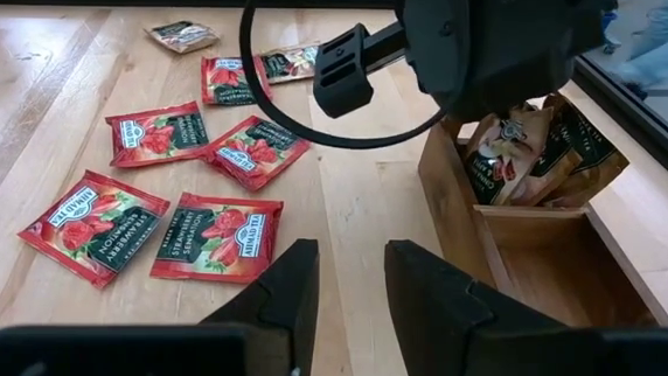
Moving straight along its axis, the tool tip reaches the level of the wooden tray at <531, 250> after 11 centimeters.
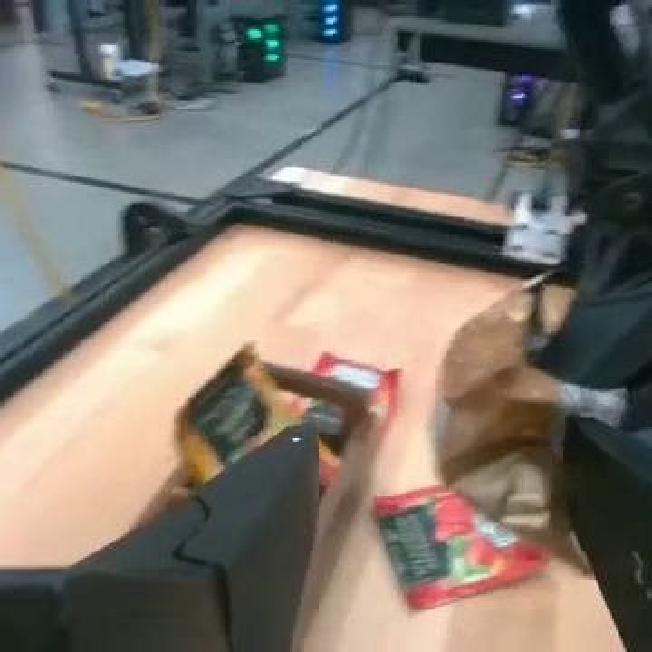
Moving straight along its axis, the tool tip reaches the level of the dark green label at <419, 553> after 14 centimeters.
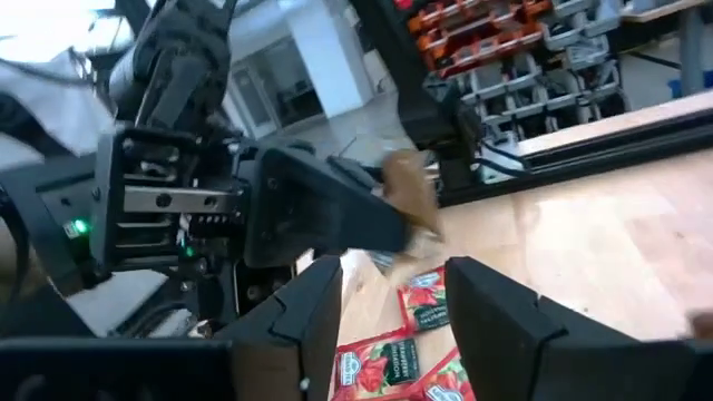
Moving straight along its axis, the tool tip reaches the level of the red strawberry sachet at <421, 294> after 20 centimeters.
